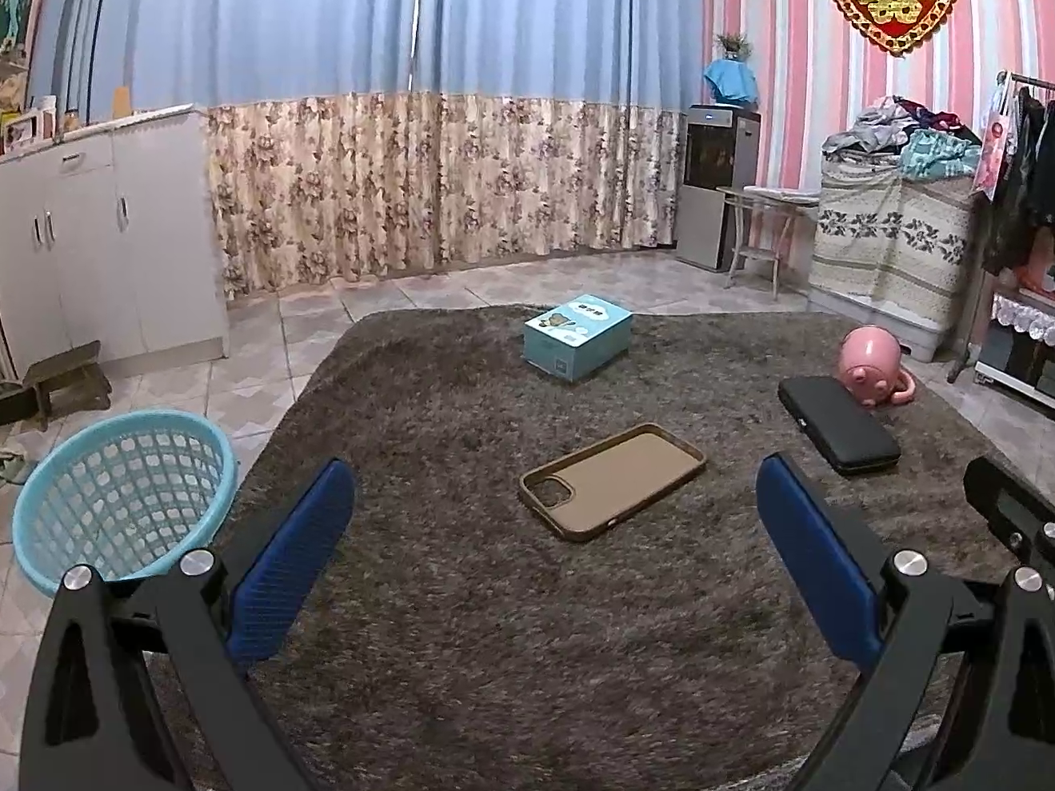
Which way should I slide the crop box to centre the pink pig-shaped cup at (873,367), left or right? right
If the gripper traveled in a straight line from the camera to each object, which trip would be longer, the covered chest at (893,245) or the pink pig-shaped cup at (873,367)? the covered chest
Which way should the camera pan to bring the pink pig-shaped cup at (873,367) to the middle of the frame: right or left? right
